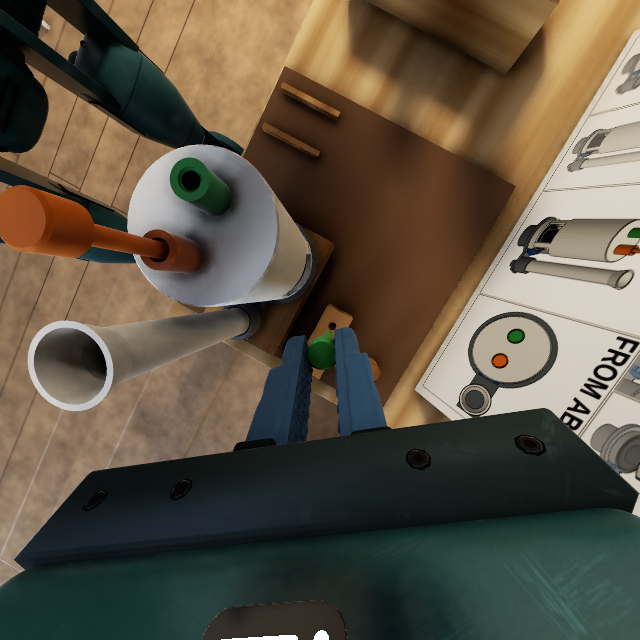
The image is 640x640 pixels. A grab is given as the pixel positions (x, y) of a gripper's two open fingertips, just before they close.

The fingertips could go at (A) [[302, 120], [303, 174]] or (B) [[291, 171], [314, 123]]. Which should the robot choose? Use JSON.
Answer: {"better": "B", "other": "slips"}

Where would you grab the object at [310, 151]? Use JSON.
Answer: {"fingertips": [[277, 160], [308, 125]]}

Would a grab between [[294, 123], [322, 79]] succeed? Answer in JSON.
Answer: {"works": true}

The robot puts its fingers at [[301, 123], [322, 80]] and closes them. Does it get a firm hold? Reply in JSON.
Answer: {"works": true}

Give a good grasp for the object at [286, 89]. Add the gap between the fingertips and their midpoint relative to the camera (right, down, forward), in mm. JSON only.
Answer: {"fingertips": [[301, 117], [320, 88]], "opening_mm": 35, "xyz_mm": [-10, -233, 294]}

